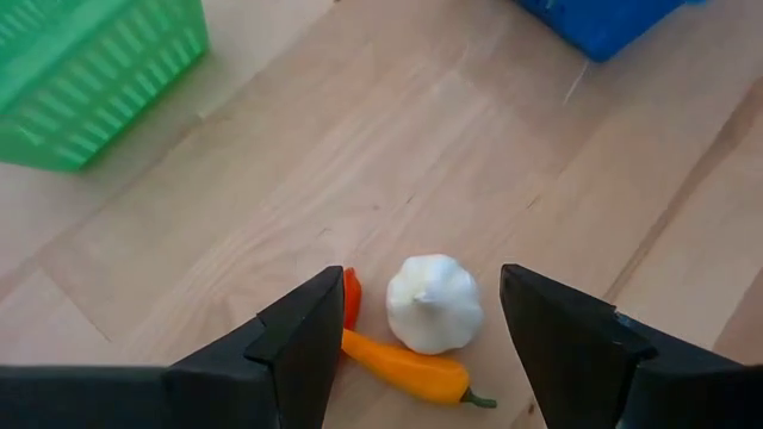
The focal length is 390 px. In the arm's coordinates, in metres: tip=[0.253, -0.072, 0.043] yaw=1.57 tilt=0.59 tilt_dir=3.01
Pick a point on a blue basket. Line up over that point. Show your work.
Blue basket: at (600, 24)
Going straight down, the gripper lands at: (406, 291)
Gap right in the image ≈ 0.091 m
Gap up in the image ≈ 0.120 m
Image right, in the arm's axes = (cos(yaw), sin(yaw)) = (cos(1.57), sin(1.57)) = (0.001, 1.000)
Image up, in the arm's axes = (-sin(yaw), cos(yaw)) = (-1.000, 0.001)
Move = gap right × image right + gap up × image up = 0.091 × (0.001, 1.000) + 0.120 × (-1.000, 0.001) = (-0.120, 0.091) m
New position = tip + move = (0.253, -0.072) + (-0.120, 0.091) = (0.133, 0.019) m
Length of the move = √((-0.120)² + 0.091²) = 0.151 m
Already lined up (within 0.02 m)? 0.151 ≥ 0.02, so no
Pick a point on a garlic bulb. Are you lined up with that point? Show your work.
Garlic bulb: at (435, 315)
Going straight down, the gripper lands at: (406, 291)
Gap right in the image ≈ 0.011 m
Gap up in the image ≈ -0.008 m
Image right, in the arm's axes = (cos(yaw), sin(yaw)) = (cos(1.57), sin(1.57)) = (0.001, 1.000)
Image up, in the arm's axes = (-sin(yaw), cos(yaw)) = (-1.000, 0.001)
Move = gap right × image right + gap up × image up = 0.011 × (0.001, 1.000) + (-0.008) × (-1.000, 0.001) = (0.008, 0.011) m
New position = tip + move = (0.253, -0.072) + (0.008, 0.011) = (0.261, -0.061) m
Length of the move = √(0.008² + 0.011²) = 0.014 m
Lined up (within 0.02 m)? 0.014 < 0.02, so yes
